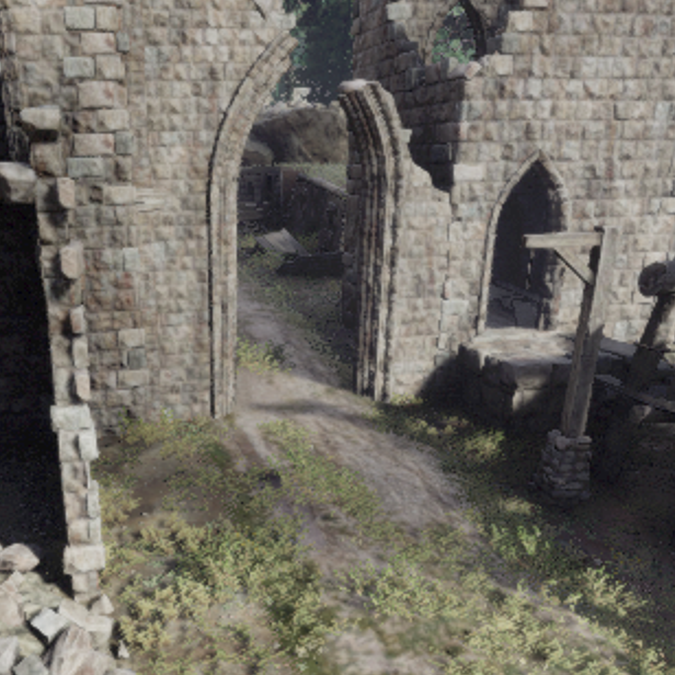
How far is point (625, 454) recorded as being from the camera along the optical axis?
47.1 ft

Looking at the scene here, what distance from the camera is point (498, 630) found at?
9609mm

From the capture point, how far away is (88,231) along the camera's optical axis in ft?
44.1

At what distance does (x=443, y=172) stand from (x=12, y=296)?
988 cm

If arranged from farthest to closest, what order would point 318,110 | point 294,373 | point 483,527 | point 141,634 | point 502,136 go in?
1. point 318,110
2. point 294,373
3. point 502,136
4. point 483,527
5. point 141,634

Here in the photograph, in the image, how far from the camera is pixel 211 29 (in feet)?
46.0

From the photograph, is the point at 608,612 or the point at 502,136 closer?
the point at 608,612

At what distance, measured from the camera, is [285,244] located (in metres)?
30.5

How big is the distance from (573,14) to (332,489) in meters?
11.3

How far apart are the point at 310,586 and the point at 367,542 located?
173 centimetres

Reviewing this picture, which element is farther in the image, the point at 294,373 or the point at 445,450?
the point at 294,373

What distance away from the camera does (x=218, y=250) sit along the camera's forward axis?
14792 millimetres

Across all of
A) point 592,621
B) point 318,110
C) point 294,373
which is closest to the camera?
point 592,621

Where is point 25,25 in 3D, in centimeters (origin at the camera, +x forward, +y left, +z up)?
(1237, 556, 548)

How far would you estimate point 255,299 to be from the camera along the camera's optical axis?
24.1 metres

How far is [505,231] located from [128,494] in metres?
15.9

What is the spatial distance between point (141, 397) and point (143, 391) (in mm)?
151

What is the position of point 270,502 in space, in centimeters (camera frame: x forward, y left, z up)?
(1226, 121, -298)

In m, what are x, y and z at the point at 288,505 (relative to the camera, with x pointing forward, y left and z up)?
(12.22, 0.90, -3.00)

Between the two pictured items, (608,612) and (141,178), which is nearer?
(608,612)

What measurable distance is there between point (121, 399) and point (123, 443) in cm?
94

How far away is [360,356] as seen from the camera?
17.0 meters

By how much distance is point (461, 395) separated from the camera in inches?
687
